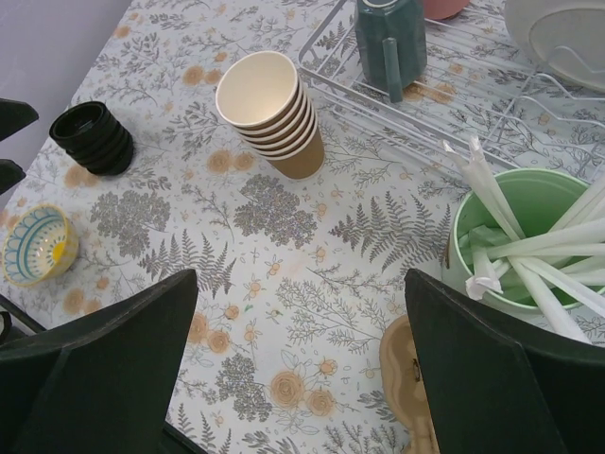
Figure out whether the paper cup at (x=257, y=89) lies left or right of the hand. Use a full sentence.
The side of the gripper that the paper cup at (x=257, y=89) is on is the left.
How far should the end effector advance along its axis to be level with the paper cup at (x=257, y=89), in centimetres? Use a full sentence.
Looking down the gripper's axis, the fingertips are behind the paper cup at (x=257, y=89) by 27.7 cm.
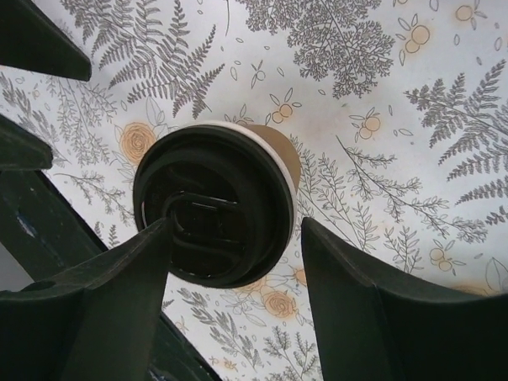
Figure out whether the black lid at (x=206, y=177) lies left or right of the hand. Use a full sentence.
The side of the gripper that the black lid is on is the left.
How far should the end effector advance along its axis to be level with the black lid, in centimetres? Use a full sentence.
Looking down the gripper's axis, the fingertips are behind the black lid by 2.1 cm.
